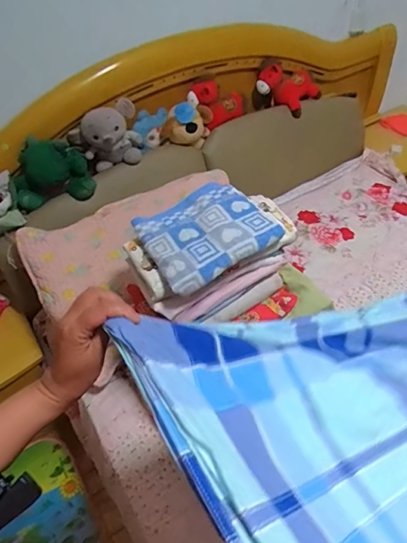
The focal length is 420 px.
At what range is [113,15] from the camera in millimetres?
1216

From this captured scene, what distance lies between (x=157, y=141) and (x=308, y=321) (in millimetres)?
952

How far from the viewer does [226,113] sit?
1551mm

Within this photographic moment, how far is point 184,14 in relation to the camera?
4.666 ft

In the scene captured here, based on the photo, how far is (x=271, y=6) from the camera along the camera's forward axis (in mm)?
1588

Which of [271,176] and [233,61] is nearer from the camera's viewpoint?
[233,61]

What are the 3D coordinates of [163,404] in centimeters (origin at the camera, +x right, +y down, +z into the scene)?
(-3.6, 12.0, 38.4)

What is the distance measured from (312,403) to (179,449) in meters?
0.242

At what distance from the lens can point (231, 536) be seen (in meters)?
0.325

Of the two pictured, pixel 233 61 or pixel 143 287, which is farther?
pixel 233 61

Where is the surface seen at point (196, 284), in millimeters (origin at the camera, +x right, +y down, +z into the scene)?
(-14, 25, 822)

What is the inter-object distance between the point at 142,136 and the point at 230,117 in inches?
14.05

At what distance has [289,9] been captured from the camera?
162.7 cm

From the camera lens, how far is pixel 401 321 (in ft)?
2.681

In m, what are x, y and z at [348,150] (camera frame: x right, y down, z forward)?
(0.610, -0.512, 1.791)

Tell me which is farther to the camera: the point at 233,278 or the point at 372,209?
the point at 372,209

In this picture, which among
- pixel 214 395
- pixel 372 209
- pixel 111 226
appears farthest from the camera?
pixel 372 209

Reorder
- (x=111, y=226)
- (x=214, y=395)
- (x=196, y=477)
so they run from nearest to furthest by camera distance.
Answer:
(x=196, y=477) < (x=214, y=395) < (x=111, y=226)

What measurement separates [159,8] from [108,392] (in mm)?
1184

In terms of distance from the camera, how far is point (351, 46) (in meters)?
1.769

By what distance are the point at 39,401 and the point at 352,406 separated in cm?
38.8

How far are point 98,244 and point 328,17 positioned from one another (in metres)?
1.325

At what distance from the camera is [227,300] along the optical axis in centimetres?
92.1
